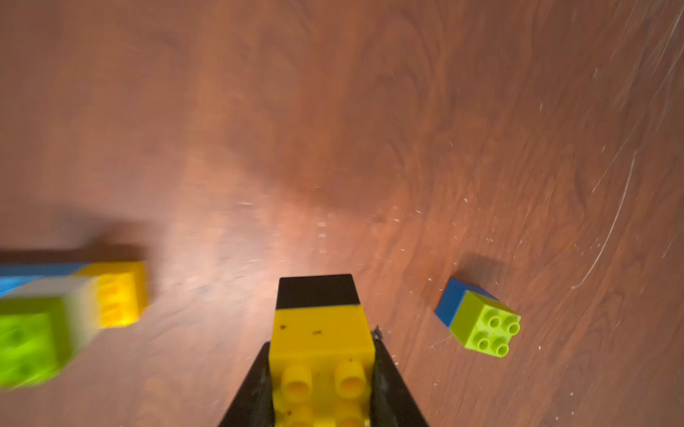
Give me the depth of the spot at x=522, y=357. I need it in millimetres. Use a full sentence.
From the lens, the spot at x=522, y=357 is about 254 millimeters away.
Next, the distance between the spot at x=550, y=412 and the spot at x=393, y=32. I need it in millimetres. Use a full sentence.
Measured in 3D, the distance from the spot at x=550, y=412 to the spot at x=393, y=32 is 366 millimeters.
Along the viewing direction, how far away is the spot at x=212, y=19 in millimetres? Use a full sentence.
The range from the camera to the spot at x=212, y=19 is 152 millimeters.
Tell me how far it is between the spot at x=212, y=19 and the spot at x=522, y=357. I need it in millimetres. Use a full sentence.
The spot at x=212, y=19 and the spot at x=522, y=357 sit about 357 millimeters from each other.
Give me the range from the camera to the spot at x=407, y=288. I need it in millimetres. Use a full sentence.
The camera depth at the spot at x=407, y=288 is 215 millimeters.
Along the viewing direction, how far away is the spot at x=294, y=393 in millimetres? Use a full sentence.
Along the camera's viewing axis, the spot at x=294, y=393 is 69 millimeters out.
